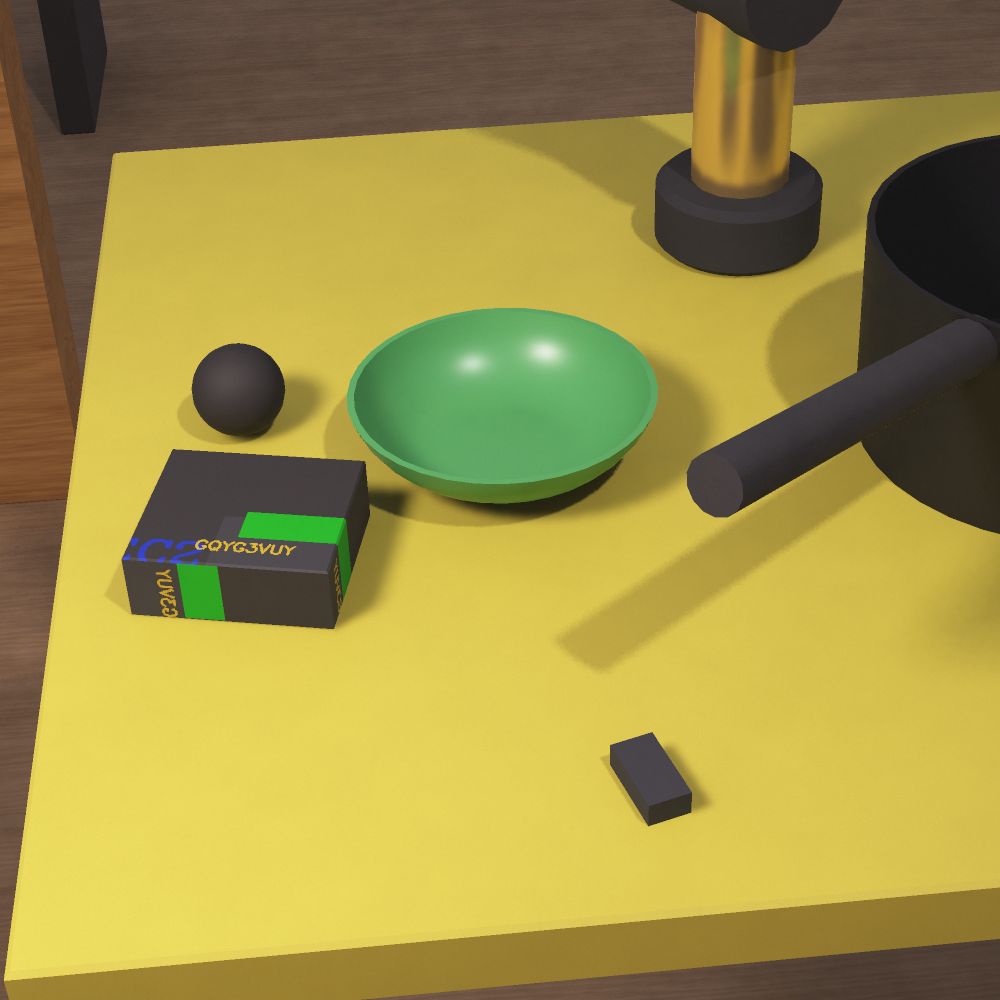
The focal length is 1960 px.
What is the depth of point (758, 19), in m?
0.86
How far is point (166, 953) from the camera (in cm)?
62.6
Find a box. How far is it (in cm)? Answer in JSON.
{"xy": [248, 539], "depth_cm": 74.7}
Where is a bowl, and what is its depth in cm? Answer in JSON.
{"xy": [502, 403], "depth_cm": 85.7}
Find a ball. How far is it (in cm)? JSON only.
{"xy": [238, 389], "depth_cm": 82.3}
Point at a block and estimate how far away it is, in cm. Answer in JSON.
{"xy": [650, 779], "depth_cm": 66.7}
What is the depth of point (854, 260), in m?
0.95
